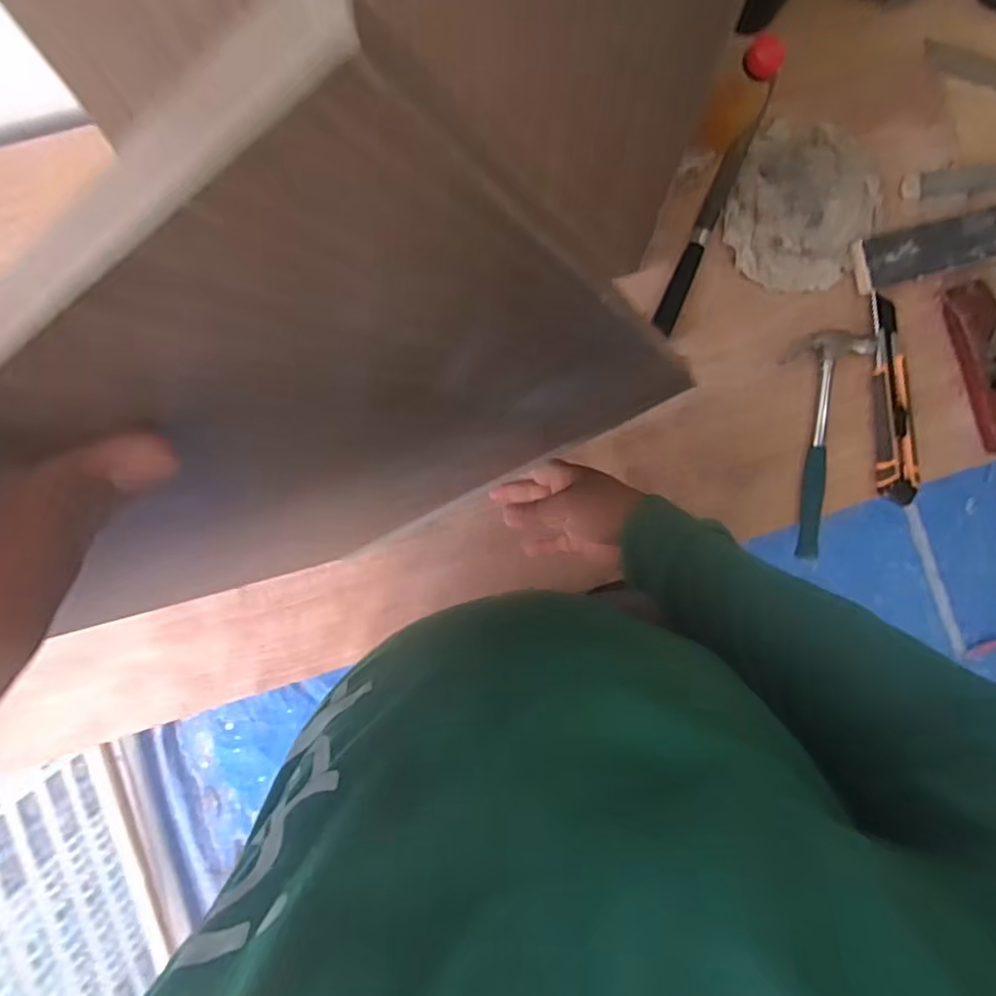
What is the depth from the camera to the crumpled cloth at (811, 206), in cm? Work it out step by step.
Edge pixels: (800, 124), (800, 293)
Real size across the view ≈ 18.7 cm
Apparent size = 293 - 124 = 169 px
Focal length ≈ 640 px
Depth = focal length · real size / apparent size = 640 · 18.7 / 169 = 70.8 cm
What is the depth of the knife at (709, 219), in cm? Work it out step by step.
Edge pixels: (772, 77), (661, 334)
Real size across the view ≈ 30.6 cm
Apparent size = √((772 - 661)² + (334 - 77)²) = 280 px
Depth = focal length · real size / apparent size = 640 · 30.6 / 280 = 69.9 cm
